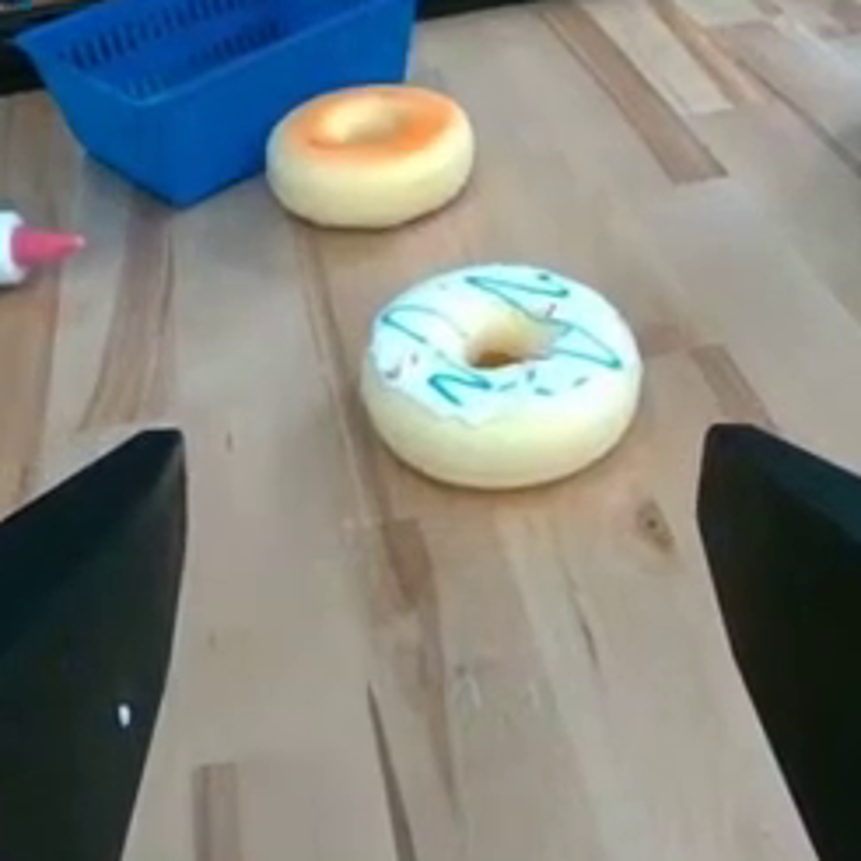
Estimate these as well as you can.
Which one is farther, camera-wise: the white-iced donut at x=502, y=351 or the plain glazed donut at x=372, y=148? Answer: the plain glazed donut
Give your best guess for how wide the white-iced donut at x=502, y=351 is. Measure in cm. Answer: 7.9 cm
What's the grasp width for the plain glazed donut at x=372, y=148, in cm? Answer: 7.9 cm
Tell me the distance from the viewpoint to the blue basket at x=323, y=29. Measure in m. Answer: 0.472 m
